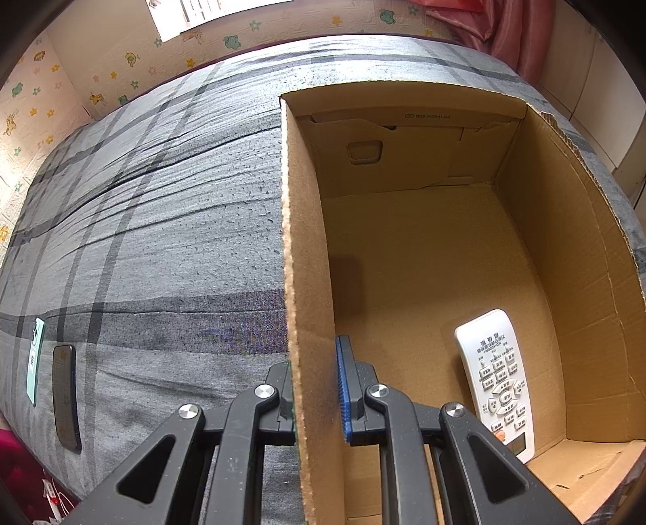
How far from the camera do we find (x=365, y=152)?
18.3cm

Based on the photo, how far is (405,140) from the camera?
0.563ft

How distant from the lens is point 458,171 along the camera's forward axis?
0.662 ft

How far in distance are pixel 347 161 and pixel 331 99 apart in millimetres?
60

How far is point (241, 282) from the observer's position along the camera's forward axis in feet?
0.685

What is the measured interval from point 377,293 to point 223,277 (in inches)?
5.27

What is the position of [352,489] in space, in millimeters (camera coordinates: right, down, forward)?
(24, 152, 131)

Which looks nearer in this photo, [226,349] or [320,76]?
[226,349]

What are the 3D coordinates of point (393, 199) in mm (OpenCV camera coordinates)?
(70, -76, 221)

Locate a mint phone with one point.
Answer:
(35,359)

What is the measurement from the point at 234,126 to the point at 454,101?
13.00 inches

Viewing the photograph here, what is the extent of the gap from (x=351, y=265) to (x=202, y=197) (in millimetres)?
199

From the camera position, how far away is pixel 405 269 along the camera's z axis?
193 millimetres

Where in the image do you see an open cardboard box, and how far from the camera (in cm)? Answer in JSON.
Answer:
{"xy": [306, 242], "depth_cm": 10.2}

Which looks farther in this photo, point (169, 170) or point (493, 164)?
point (169, 170)

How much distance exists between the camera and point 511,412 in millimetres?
117

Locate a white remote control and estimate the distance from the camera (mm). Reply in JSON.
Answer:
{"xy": [494, 375], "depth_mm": 128}

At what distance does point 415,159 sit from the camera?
189mm

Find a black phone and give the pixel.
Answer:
(67,397)

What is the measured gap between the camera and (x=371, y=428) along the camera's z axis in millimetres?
66
